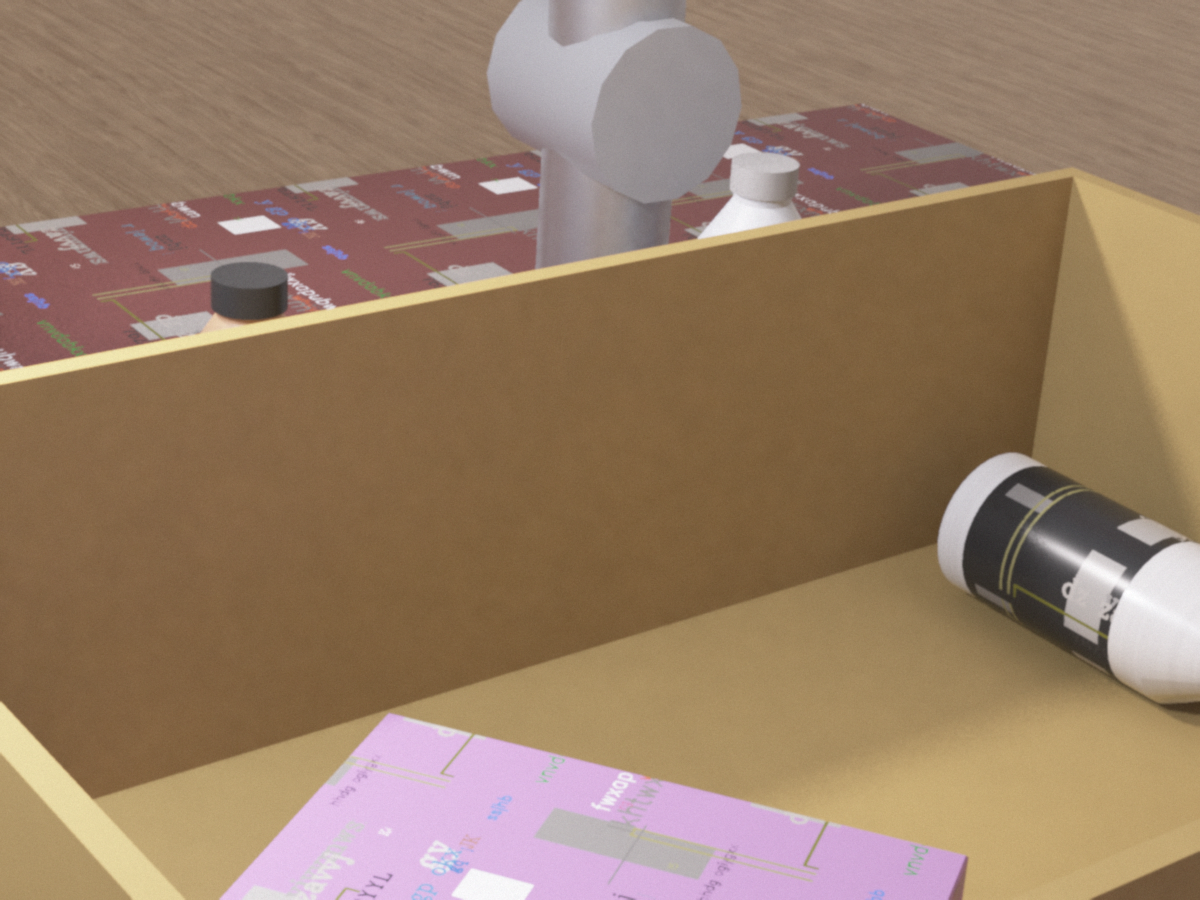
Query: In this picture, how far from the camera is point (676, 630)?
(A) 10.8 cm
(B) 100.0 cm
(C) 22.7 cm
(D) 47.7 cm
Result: B
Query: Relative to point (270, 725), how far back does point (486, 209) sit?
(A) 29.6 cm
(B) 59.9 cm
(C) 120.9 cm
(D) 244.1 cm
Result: B
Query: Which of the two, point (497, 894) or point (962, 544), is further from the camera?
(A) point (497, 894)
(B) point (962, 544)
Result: B
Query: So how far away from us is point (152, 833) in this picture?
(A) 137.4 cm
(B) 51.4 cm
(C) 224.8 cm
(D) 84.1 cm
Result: D
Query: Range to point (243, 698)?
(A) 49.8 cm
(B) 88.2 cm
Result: B
